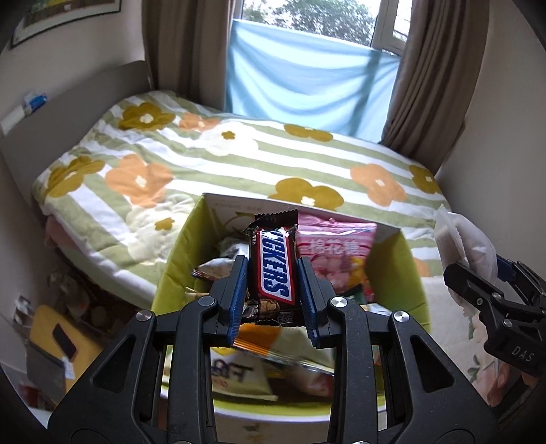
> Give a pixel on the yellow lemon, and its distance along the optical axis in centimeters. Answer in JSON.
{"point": null, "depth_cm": null}
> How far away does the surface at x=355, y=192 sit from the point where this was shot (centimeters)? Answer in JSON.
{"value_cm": 86.1}
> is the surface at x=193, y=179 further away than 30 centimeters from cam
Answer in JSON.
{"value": true}
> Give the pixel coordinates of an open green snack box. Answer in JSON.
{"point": [176, 263]}
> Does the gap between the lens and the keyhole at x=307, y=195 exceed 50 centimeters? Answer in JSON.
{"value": null}
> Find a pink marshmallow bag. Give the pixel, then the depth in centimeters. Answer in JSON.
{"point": [336, 254], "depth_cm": 25.4}
